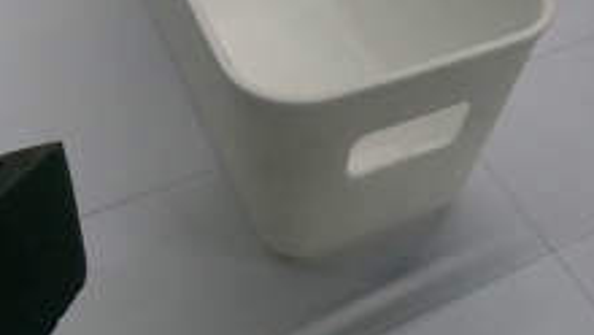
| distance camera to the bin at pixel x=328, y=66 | 0.283 m. |
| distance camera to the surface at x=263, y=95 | 0.143 m. |
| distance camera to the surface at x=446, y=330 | 0.202 m. |
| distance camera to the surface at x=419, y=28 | 0.242 m. |
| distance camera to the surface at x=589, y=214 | 0.231 m. |
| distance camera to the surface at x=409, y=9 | 0.246 m. |
